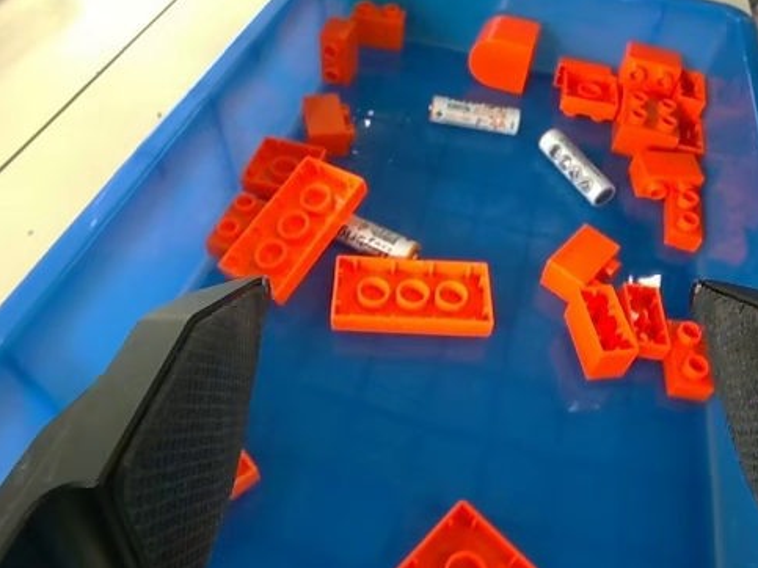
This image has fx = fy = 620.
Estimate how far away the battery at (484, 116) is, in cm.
30.7
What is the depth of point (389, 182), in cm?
28.3
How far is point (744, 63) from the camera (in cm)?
29.1
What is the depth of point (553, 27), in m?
0.34
